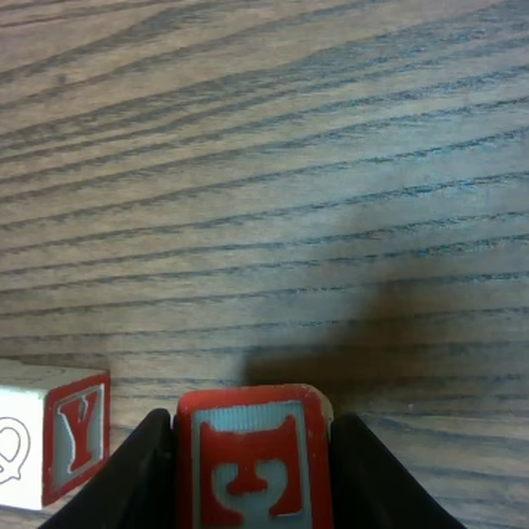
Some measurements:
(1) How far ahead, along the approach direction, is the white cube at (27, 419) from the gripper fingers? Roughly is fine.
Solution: 2 centimetres or so.
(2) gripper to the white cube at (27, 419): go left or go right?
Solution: Left, no doubt.
